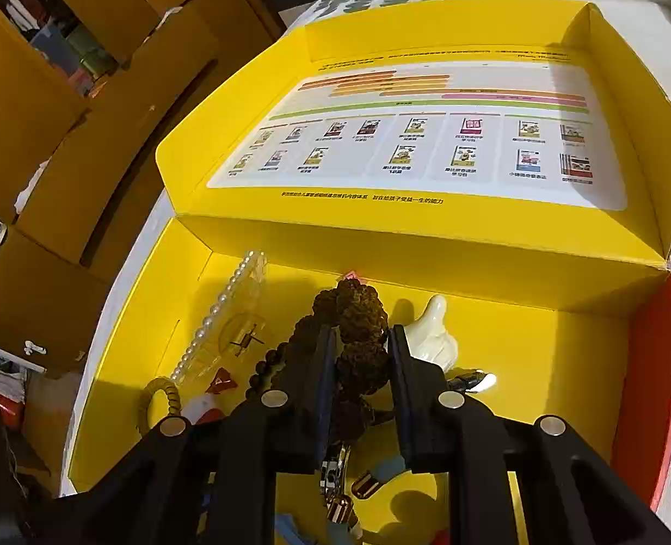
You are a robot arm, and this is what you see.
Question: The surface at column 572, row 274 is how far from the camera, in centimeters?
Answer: ~12.2 centimeters

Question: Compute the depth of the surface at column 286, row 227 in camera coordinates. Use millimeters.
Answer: ~195 millimeters

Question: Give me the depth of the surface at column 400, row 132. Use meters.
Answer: ~0.199 meters

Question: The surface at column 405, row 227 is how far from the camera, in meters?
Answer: ~0.154 meters

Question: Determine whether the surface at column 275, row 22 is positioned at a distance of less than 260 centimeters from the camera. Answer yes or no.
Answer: yes

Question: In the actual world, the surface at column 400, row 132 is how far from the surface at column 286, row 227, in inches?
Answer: ~3.7 inches

